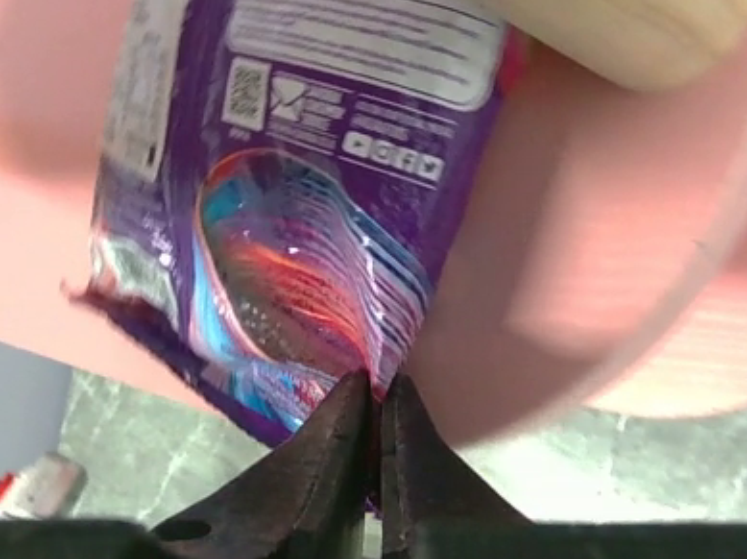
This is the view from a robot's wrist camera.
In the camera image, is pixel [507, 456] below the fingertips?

Yes.

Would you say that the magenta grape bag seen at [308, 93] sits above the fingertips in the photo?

Yes.

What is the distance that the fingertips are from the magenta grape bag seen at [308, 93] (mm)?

58 mm.

